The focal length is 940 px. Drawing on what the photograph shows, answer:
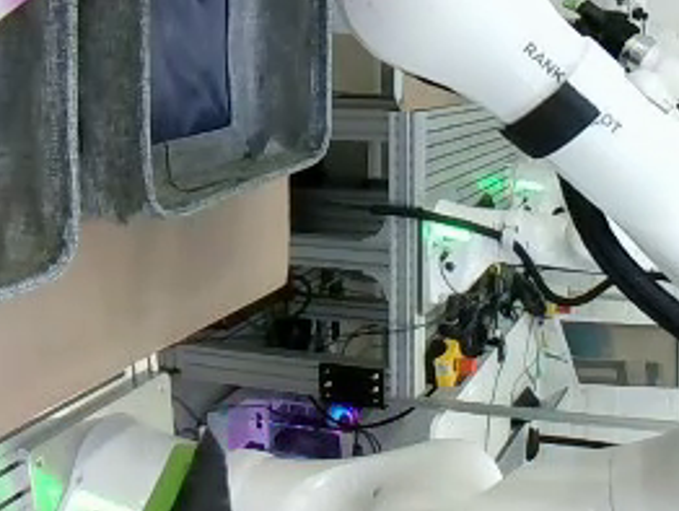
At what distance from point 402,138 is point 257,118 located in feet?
3.343

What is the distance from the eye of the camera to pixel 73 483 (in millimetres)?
863

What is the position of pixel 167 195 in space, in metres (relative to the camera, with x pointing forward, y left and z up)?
(0.669, 0.124, 0.042)

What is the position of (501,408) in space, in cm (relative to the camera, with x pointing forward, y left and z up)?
(212.4, -36.8, -35.3)

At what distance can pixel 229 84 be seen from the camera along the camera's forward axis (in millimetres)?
817

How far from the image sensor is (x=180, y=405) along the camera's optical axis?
8.107ft

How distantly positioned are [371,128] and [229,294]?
1.034 meters

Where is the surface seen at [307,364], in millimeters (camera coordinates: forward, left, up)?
(2038, 72, -236)

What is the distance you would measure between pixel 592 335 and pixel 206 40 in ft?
7.434

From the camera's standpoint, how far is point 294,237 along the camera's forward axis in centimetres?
198.7

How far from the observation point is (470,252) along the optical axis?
6.566 feet

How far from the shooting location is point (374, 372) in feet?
6.544

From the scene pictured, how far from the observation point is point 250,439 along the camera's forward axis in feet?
8.707

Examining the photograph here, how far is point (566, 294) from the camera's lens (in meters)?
2.672

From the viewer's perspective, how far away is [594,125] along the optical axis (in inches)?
17.66

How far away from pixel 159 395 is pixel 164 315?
0.264 metres

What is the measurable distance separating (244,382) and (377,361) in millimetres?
323

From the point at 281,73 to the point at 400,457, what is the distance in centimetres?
36.7
